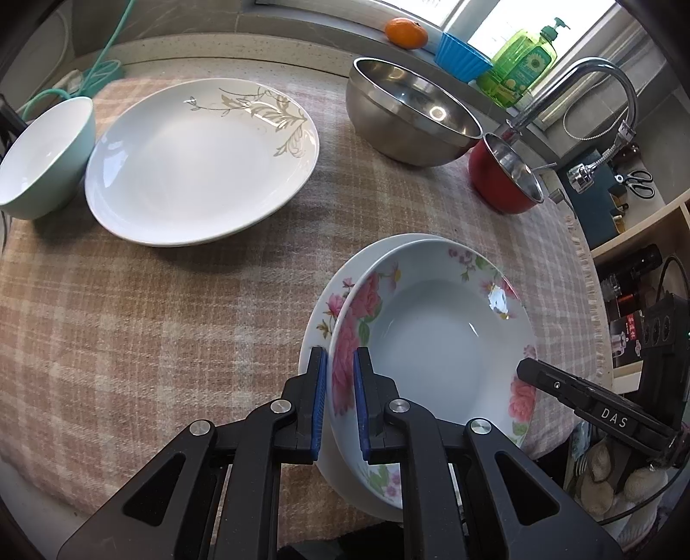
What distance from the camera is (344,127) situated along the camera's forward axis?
23.9 centimetres

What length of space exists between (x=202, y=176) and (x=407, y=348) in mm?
190

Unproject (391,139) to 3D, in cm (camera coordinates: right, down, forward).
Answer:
(4.4, -12.4, 19.8)

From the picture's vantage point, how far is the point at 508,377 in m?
0.17

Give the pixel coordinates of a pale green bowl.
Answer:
[43, 150]

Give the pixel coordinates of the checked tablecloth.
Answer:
(150,311)

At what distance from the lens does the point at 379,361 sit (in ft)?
0.51

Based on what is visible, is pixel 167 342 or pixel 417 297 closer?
pixel 167 342

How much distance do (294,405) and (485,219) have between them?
0.945 ft

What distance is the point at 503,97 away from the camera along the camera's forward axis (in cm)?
36.7

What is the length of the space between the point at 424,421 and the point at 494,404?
0.15 m

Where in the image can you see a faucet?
(559,87)

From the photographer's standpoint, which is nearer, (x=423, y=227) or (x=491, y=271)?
(x=491, y=271)

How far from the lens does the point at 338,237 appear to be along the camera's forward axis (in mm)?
191

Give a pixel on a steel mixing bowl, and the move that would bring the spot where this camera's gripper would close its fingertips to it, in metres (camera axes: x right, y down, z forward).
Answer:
(409, 116), offset (0.053, -0.164, 0.037)

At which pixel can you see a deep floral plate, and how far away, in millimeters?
[436, 344], 172 millimeters

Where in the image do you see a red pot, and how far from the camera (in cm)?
(505,172), 22.4 cm

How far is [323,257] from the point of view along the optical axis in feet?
0.59

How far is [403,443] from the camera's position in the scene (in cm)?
6.5

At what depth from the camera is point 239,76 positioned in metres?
0.27

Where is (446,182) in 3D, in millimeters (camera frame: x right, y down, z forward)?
(117, -116, 262)

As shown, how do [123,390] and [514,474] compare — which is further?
[123,390]

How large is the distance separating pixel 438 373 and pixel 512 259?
19.1 cm
